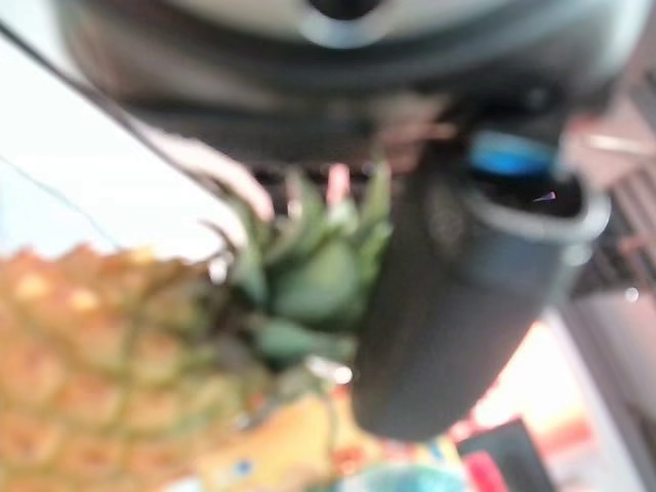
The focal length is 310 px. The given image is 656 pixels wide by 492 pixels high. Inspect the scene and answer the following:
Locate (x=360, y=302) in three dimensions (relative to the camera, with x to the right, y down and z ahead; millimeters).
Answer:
(5, 14, 94)

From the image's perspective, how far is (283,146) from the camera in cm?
6.1

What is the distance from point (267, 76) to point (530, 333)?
64 millimetres

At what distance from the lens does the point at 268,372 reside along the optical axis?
0.097m

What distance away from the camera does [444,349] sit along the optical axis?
63mm

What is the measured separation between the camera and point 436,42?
4.4cm

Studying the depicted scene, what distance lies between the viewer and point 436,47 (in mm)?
44

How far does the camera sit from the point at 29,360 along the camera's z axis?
0.252 ft

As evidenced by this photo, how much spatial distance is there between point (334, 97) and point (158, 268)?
9.0 cm

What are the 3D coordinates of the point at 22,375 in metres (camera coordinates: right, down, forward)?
(-0.078, 0.029, 0.075)

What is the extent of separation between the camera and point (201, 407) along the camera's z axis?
94 mm

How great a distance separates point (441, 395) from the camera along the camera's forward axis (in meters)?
0.073

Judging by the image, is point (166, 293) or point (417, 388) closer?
point (417, 388)

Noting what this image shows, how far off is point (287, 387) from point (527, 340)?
0.223 feet

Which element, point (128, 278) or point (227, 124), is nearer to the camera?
point (227, 124)

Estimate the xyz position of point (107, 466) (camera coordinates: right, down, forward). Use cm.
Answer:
(-6.4, 5.7, 8.4)

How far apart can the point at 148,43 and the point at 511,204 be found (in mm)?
62

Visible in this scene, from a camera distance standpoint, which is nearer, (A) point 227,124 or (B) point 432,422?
(A) point 227,124

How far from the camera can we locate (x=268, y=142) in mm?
60

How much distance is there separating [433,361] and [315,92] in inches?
2.21
